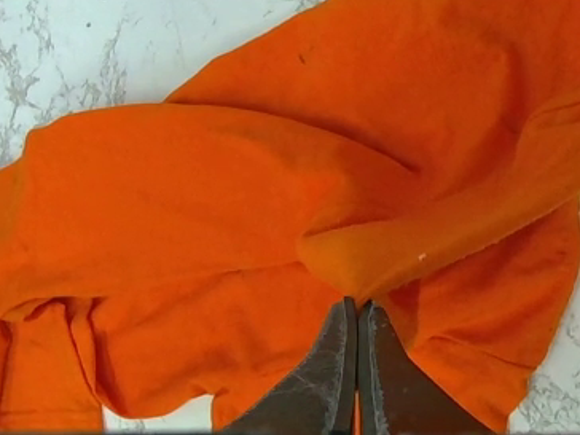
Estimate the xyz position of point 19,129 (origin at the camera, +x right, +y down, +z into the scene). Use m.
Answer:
(-0.196, -0.064, 0.481)

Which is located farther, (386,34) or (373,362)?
(386,34)

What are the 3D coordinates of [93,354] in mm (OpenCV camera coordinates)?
(-132, 93, 437)

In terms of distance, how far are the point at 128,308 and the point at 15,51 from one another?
0.692 feet

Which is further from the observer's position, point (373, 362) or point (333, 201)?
point (333, 201)

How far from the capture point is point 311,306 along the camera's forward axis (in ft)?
1.167

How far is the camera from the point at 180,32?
405 millimetres

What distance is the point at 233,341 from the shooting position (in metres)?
0.386

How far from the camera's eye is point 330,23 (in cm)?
33.5

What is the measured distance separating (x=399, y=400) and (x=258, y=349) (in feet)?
0.970

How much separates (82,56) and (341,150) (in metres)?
0.227

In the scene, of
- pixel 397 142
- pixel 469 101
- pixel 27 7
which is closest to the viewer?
pixel 469 101

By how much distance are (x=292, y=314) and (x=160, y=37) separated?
7.77 inches

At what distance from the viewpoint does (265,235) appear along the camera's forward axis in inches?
13.85

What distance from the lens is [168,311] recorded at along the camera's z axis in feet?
1.342

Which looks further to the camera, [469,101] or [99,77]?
[99,77]

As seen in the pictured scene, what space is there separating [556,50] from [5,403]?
0.451m

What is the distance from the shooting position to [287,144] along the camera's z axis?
1.075ft

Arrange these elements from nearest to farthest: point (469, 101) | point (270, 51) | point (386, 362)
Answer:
1. point (386, 362)
2. point (469, 101)
3. point (270, 51)

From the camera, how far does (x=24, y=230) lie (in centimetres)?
42.6

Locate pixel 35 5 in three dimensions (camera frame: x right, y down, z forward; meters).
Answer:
(-0.180, -0.151, 0.470)

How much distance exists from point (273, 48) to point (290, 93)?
0.028 metres

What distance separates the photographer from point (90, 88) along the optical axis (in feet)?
1.460
